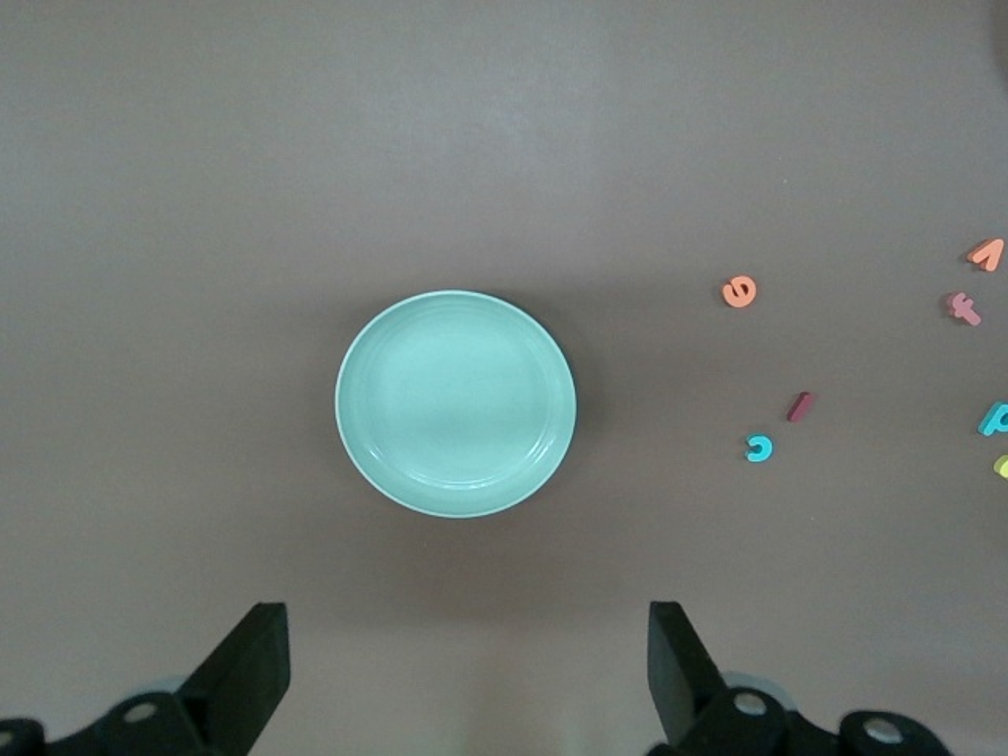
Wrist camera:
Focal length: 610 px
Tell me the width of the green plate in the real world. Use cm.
About 19.7cm across.

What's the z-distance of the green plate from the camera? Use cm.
52.3cm or so.

